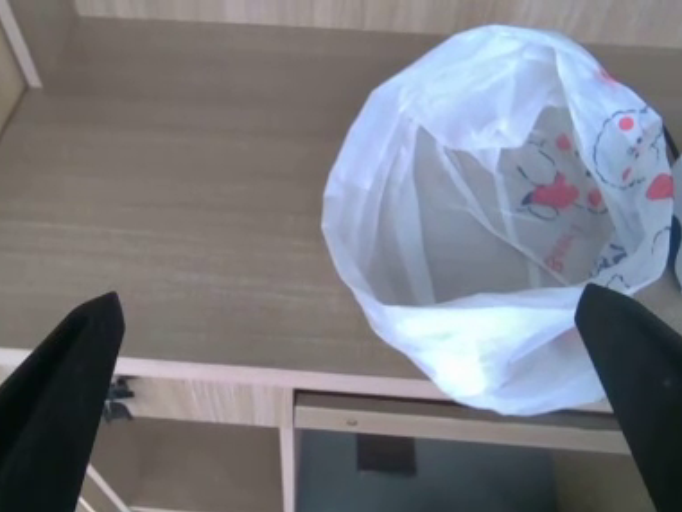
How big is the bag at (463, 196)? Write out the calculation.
Actual span: about 25.8 cm
Edges: (345, 141), (649, 284)
Span in pixels = sqrt((649 - 345)^2 + (284 - 141)^2) = 336 px
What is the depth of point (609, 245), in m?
0.486
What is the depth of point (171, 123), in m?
0.605
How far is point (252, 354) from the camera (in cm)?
45.5
